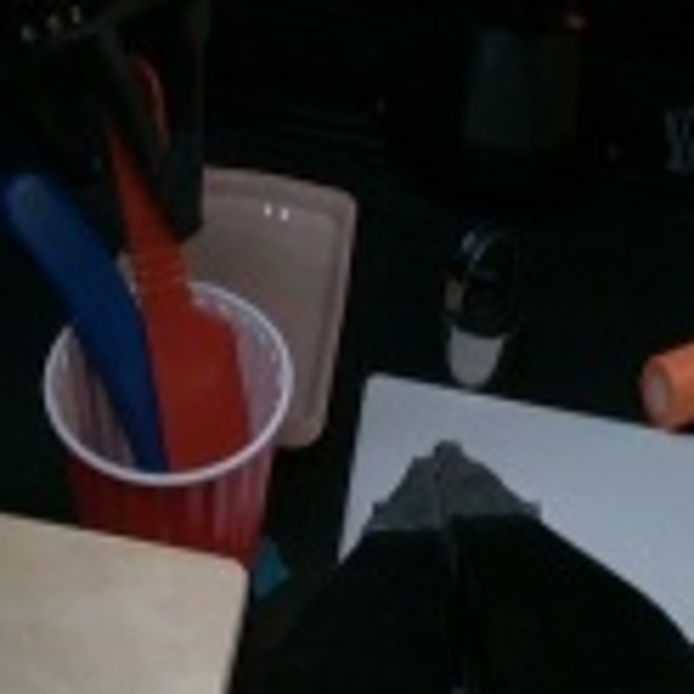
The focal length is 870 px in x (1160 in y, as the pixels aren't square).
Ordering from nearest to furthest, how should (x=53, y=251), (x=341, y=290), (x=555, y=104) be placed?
(x=53, y=251), (x=341, y=290), (x=555, y=104)

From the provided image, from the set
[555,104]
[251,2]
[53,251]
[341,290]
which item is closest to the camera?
[53,251]

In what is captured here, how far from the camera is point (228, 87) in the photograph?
2.499ft

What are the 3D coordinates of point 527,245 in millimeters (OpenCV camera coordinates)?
(141, -59, 670)

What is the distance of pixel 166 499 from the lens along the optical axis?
0.323m

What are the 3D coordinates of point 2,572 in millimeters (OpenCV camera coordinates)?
(-111, 55, 286)

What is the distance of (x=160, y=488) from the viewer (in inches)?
12.59

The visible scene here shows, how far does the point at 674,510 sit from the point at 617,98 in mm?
465

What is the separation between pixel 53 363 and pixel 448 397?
263 mm

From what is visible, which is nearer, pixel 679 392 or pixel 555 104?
pixel 679 392

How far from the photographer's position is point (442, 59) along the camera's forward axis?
0.761m

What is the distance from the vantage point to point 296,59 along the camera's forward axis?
0.864 metres

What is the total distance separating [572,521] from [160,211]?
0.260 meters

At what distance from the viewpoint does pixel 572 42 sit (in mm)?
702

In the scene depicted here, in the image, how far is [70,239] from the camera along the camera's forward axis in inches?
13.42

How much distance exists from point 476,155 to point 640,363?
0.680 ft

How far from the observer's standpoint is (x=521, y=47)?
27.07 inches

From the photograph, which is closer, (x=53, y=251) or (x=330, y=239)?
(x=53, y=251)

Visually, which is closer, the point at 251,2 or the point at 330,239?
the point at 330,239

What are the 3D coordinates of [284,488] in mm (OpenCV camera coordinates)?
(-34, 58, 481)

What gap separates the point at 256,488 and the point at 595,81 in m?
0.592

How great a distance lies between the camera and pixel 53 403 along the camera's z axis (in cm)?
33.4

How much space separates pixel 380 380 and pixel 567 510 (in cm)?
13.2
